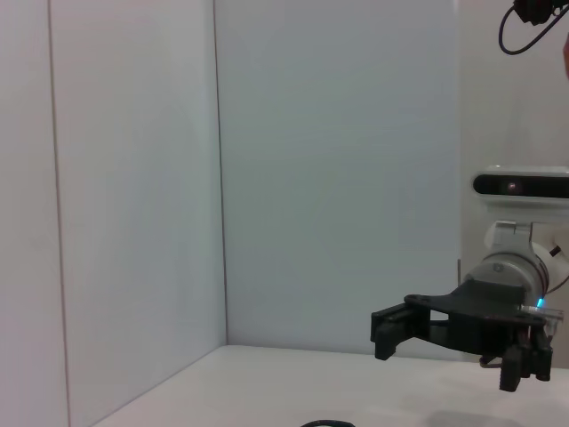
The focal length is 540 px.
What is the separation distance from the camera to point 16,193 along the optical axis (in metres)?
0.51

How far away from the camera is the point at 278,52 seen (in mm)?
886

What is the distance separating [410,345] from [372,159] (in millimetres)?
297

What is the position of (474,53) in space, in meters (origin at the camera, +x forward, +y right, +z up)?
(1.349, 0.483, 0.401)

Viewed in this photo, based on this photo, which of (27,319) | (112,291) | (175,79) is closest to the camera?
(27,319)

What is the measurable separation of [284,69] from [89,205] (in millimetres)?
420

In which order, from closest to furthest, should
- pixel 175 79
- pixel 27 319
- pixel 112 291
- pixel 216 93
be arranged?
pixel 27 319 → pixel 112 291 → pixel 175 79 → pixel 216 93

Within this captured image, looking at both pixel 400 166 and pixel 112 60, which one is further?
pixel 400 166

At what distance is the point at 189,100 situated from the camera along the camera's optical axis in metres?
0.83

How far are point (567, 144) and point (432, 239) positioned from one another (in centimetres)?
70.2

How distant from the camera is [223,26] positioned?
91.5 centimetres

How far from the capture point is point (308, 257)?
35.10 inches

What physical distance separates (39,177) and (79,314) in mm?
156

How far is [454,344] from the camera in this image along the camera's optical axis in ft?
1.50

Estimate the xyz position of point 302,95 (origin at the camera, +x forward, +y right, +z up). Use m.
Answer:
(0.878, 0.039, 0.195)

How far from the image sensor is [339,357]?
86.1cm

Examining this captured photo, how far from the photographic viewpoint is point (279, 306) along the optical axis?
91.4cm

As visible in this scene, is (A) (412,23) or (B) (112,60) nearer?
(B) (112,60)

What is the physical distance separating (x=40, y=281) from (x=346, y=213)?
0.48m

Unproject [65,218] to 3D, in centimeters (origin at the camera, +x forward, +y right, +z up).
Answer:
(57.4, -22.4, -0.3)

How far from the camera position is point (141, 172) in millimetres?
706

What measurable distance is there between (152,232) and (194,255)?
0.12m

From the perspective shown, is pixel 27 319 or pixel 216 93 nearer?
pixel 27 319
